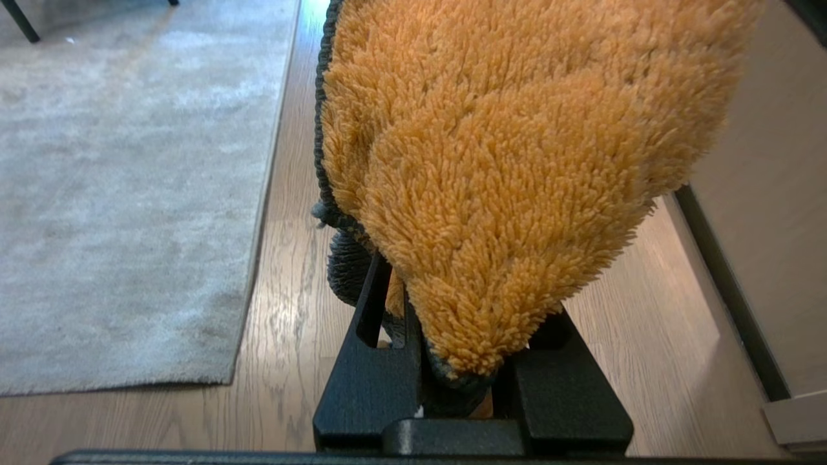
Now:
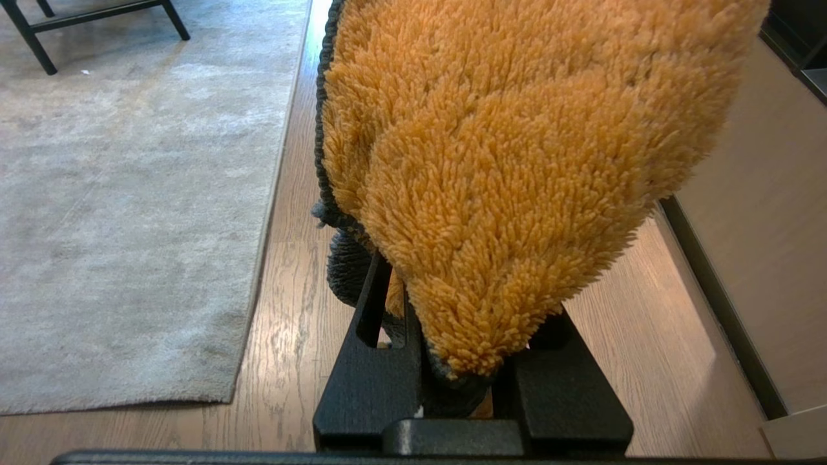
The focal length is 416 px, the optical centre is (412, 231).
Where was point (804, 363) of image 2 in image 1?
[810, 347]
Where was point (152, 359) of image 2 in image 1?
[151, 340]
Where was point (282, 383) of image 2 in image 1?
[281, 364]
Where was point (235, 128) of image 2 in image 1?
[228, 101]
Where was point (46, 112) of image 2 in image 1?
[31, 83]
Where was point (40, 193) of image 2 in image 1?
[29, 170]
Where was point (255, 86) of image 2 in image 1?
[248, 56]
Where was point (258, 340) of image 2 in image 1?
[257, 320]
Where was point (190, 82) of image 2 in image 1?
[180, 51]
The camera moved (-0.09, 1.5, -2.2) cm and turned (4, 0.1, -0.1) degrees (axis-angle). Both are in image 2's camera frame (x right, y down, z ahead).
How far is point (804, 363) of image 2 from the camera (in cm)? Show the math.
In image 1: (810, 347)
Lens distortion: too large to triangulate
Depth by eye: about 60.5 cm
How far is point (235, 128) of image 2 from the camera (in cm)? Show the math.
In image 1: (228, 101)
Lens distortion: small
Corrected for the turn = (228, 101) rotated by (-4, -0.1, 0.1) degrees = (231, 132)
Parallax in x = 231 - 235 = -4 px, too small to triangulate
Depth by eye: about 110.1 cm
